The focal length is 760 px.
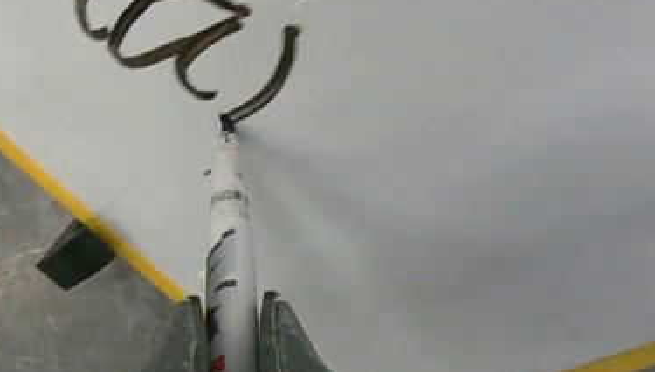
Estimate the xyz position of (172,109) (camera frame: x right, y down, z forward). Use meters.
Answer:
(-0.038, -0.019, 0.184)

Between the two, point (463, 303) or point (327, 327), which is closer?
point (463, 303)

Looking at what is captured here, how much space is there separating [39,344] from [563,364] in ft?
0.553

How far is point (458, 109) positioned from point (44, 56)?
0.104 meters

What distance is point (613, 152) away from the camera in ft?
0.500

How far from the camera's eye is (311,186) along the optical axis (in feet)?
0.598

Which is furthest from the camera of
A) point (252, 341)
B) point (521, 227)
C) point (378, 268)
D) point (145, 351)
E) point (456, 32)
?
point (145, 351)

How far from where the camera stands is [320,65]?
0.162 m

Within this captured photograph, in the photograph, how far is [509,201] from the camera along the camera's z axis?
167 millimetres

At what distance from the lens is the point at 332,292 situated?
0.202 m

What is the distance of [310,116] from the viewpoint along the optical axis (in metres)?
0.171

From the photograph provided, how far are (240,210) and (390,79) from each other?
4.1cm

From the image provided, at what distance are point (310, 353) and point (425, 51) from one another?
7.0cm

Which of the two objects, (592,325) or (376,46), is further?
(592,325)

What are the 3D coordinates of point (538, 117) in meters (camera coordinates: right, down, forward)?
(0.041, -0.013, 0.153)

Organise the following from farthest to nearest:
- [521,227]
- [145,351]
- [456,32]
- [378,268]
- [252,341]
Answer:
[145,351] > [378,268] > [521,227] > [456,32] > [252,341]

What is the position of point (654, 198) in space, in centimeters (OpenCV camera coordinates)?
(6.4, 0.3, 15.5)

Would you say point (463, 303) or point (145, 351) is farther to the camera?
point (145, 351)

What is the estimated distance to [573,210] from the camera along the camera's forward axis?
16.3 centimetres

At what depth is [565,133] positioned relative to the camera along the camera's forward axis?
6.04 inches

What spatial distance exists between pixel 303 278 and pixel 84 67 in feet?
0.258

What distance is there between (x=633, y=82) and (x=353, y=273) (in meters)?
0.082

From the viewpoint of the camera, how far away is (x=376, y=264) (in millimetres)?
191
